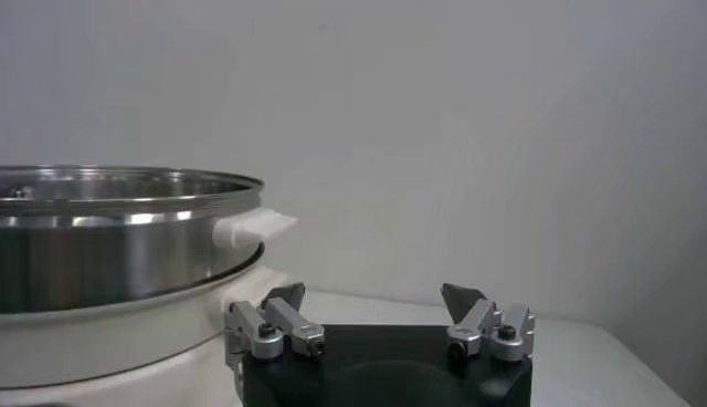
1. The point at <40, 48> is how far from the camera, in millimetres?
Approximately 691 millimetres
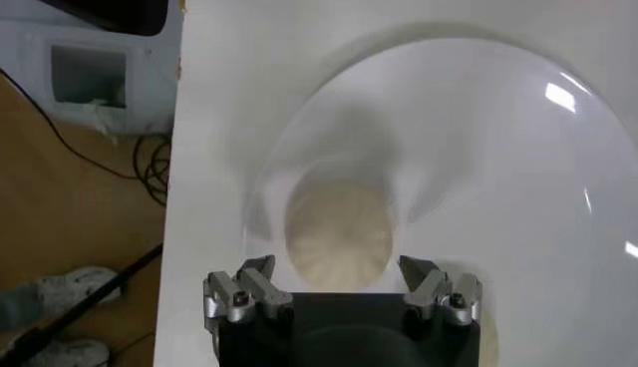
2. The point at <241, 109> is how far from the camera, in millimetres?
Approximately 259 millimetres
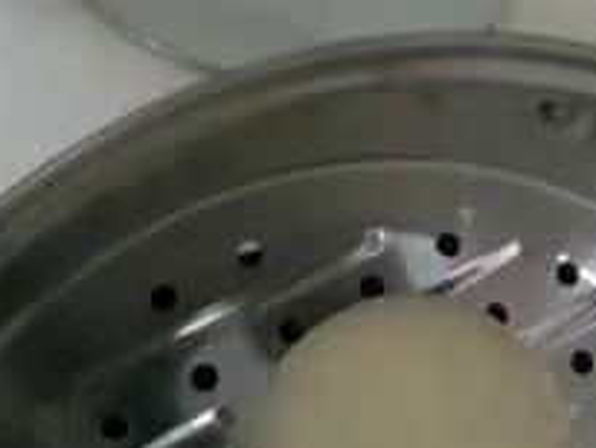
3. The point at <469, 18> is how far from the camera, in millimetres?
Approximately 441 millimetres
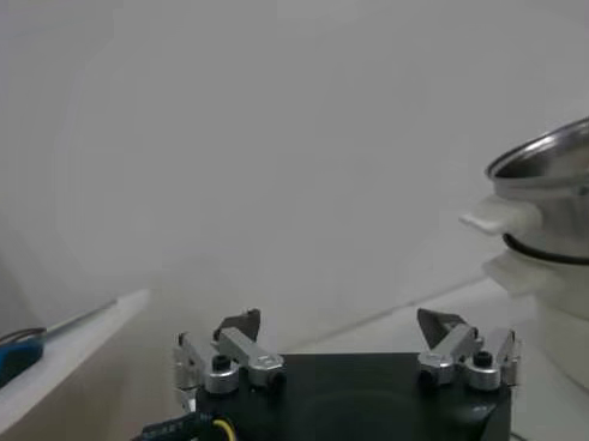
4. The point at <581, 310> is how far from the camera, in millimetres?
Approximately 302 millimetres
